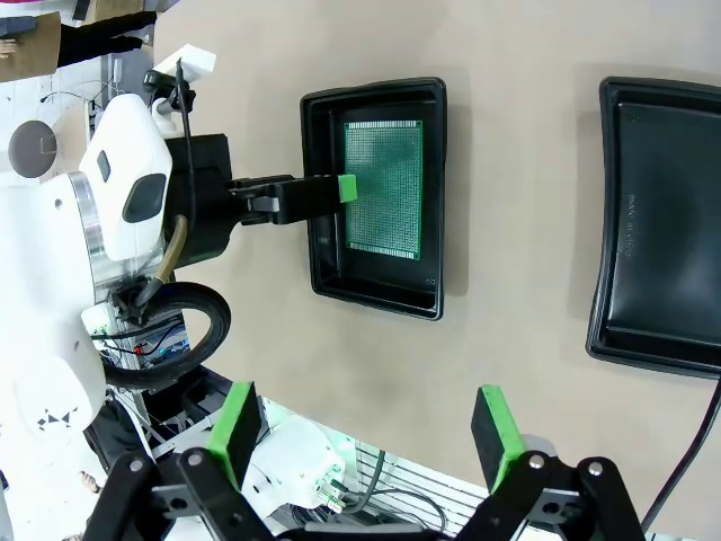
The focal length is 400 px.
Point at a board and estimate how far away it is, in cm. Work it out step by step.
Position in the image: (382, 186)
Opposite edges: (383, 121), (383, 254)
Apparent size = 254 − 121 = 133 px
Physical size ≈ 12.0 cm
Depth = focal length × physical size / apparent size = 400 × 12.0 / 133 = 36.1 cm
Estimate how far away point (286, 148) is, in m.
0.404
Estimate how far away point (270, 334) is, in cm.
51.0
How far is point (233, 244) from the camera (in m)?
0.505
